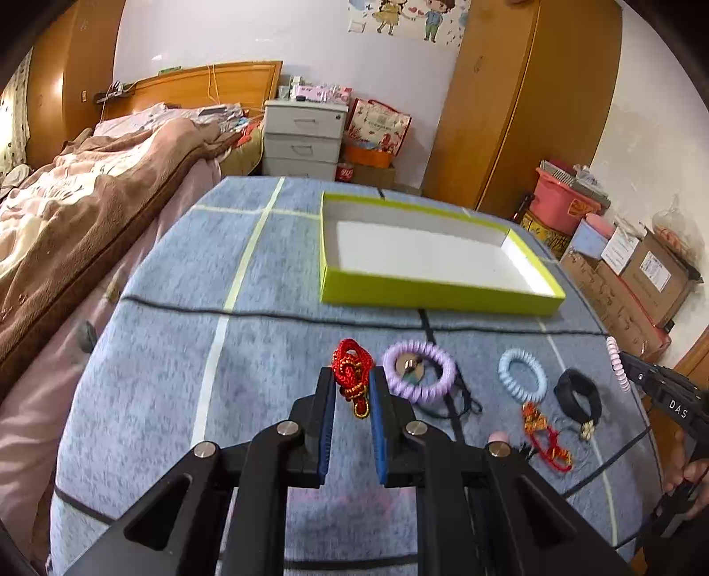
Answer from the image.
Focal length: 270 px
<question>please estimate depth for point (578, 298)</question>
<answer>It's about 315 mm away.</answer>
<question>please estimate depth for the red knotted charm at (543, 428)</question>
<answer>It's about 151 mm away.</answer>
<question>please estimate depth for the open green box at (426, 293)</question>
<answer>It's about 214 mm away.</answer>
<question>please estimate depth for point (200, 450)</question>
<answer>It's about 61 mm away.</answer>
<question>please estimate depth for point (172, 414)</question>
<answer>It's about 124 mm away.</answer>
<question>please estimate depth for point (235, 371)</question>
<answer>It's about 156 mm away.</answer>
